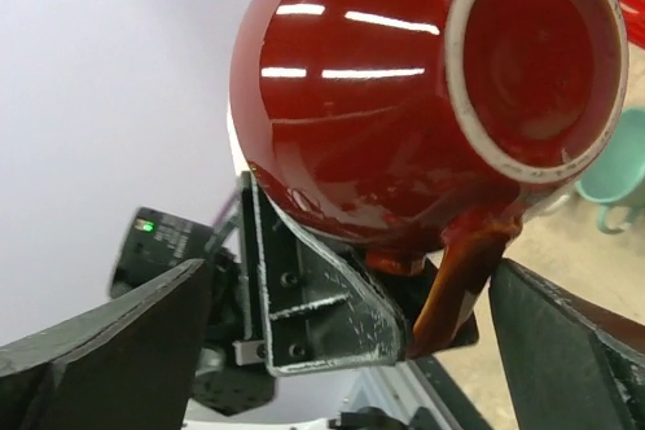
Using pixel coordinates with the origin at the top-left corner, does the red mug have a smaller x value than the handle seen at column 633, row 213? yes
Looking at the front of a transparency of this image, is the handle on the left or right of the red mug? right
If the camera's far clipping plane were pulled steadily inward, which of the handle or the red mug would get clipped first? the handle
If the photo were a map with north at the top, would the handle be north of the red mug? no
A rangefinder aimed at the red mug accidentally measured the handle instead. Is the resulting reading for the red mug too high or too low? too high
